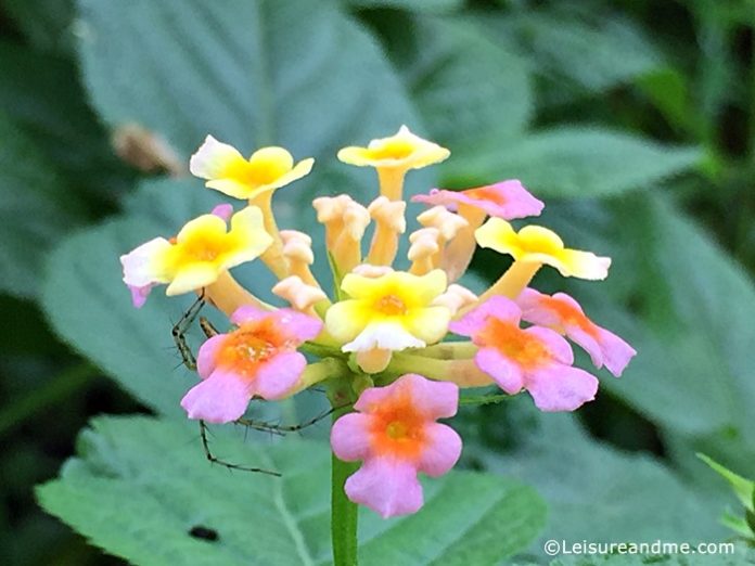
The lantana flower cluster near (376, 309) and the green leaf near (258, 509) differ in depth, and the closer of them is the lantana flower cluster.
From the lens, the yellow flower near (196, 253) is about ninety-nine millimetres away.
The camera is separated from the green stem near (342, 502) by ninety-eight millimetres.
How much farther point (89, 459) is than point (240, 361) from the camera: thirty millimetres.
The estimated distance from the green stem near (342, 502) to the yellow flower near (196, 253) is seventeen millimetres.
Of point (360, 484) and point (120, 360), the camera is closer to point (360, 484).
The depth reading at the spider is ninety-eight millimetres.
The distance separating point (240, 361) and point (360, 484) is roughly ten millimetres.
